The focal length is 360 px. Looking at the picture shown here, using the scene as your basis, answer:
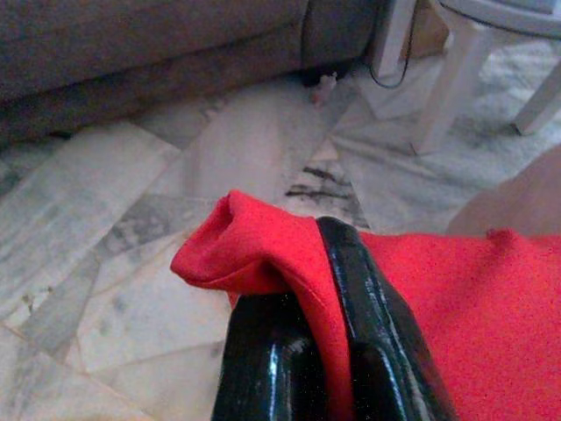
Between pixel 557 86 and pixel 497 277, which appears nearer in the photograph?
pixel 497 277

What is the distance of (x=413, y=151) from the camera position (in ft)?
2.870

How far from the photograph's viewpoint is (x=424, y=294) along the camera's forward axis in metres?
0.102

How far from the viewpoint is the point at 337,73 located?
952mm

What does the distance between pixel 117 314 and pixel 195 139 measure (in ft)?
1.491

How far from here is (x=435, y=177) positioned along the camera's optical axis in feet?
2.759

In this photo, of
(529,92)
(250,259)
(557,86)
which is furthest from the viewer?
(529,92)

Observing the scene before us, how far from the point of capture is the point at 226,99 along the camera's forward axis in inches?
38.02

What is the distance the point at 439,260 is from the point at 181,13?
0.709 m

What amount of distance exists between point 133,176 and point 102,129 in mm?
186

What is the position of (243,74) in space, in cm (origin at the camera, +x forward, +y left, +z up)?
(85.2, 9.3, 32.5)

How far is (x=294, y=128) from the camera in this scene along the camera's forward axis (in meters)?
0.915

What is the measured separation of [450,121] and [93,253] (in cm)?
83.9

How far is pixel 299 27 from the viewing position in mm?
793

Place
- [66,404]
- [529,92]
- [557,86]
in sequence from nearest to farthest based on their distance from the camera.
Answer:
1. [66,404]
2. [557,86]
3. [529,92]

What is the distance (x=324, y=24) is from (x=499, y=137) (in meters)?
0.520

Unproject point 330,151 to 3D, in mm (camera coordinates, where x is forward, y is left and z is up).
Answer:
(880, -120, 145)

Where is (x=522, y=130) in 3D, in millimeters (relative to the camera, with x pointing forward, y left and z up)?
(877, -606, 199)

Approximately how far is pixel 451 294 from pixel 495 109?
3.328 ft

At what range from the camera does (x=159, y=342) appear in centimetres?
68.5

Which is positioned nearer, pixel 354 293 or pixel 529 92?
pixel 354 293

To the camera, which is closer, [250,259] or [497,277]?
[250,259]

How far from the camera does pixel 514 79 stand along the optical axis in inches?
38.18
